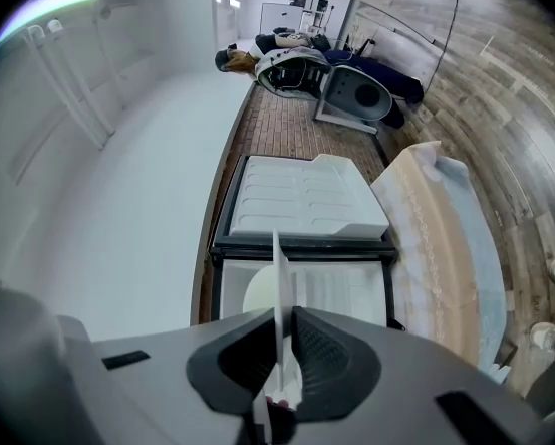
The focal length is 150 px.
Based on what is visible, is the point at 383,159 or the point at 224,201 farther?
the point at 383,159

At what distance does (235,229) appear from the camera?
1.090 ft

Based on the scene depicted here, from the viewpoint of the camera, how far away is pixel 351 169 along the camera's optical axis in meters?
0.49

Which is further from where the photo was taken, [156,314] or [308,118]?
[308,118]

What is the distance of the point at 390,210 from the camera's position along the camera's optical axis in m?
0.40

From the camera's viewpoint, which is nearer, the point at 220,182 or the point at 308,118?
the point at 220,182

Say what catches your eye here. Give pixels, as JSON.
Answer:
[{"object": "plate", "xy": [277, 271]}]

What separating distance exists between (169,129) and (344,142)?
4.983 ft

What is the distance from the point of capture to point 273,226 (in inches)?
13.91

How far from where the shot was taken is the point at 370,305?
1.245 ft

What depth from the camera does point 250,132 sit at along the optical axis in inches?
46.45

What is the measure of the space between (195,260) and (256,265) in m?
0.41

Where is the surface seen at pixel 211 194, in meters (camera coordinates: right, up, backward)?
(-0.356, 0.154, -0.782)

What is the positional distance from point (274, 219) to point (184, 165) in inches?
31.57

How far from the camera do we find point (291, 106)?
1.45m

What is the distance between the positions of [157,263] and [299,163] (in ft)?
2.46

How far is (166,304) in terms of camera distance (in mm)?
514

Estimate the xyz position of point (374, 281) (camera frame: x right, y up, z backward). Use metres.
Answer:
(0.295, -0.176, -0.386)
